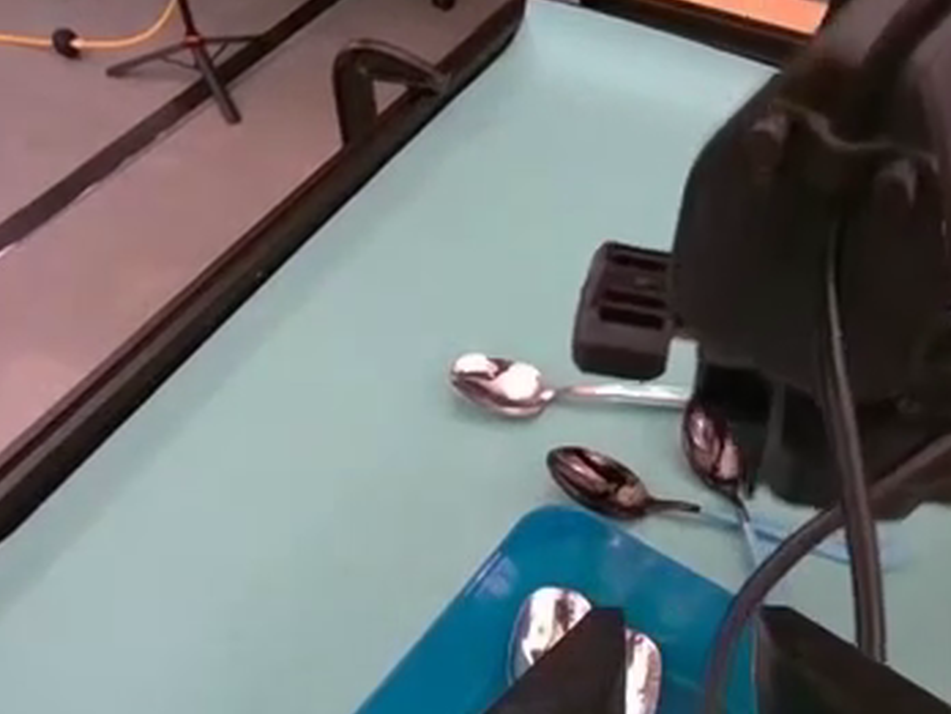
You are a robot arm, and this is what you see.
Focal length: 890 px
Operator: how far in front of the tool tip is the spoon at x=501, y=384, along the approach
Use m.
Robot: approx. 0.352 metres
Operator: How far to the side of the end effector does the spoon at x=501, y=384 lie? Use m.
Robot: left 0.064 metres
